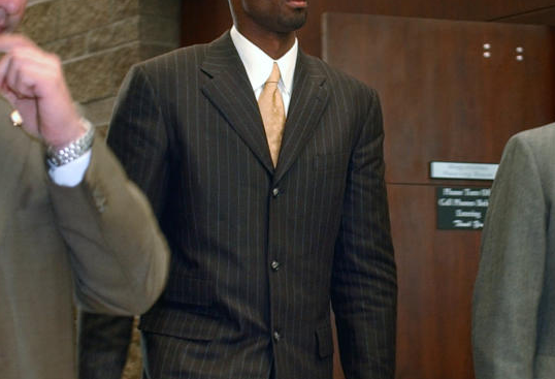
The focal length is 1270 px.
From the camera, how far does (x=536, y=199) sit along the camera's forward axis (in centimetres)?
296

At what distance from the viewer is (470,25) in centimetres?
436

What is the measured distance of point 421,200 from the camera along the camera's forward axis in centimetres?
425

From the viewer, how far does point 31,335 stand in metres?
1.89

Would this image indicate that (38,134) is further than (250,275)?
No

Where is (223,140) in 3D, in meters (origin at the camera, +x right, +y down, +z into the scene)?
(-0.13, -0.12, 3.06)

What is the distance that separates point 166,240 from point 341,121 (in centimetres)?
53

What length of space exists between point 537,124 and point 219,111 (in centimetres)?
167

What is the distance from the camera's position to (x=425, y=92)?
430cm

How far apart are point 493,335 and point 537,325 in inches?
5.3

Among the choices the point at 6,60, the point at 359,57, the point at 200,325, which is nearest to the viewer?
the point at 6,60

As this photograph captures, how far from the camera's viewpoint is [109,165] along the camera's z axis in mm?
1927

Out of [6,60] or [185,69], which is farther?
[185,69]

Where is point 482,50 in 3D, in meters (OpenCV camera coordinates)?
(0.70, -0.48, 4.35)

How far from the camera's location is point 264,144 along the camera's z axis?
3.07 meters

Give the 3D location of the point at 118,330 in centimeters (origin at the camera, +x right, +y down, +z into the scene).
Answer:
(-38, 34, 304)

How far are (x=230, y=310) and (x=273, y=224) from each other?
0.23 meters

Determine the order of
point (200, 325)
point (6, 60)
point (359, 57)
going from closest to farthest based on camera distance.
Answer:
point (6, 60), point (200, 325), point (359, 57)

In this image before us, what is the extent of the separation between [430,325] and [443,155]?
574 mm

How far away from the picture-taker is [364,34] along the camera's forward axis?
4287 mm

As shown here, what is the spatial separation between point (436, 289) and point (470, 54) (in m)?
0.81

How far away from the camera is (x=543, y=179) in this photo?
9.80ft
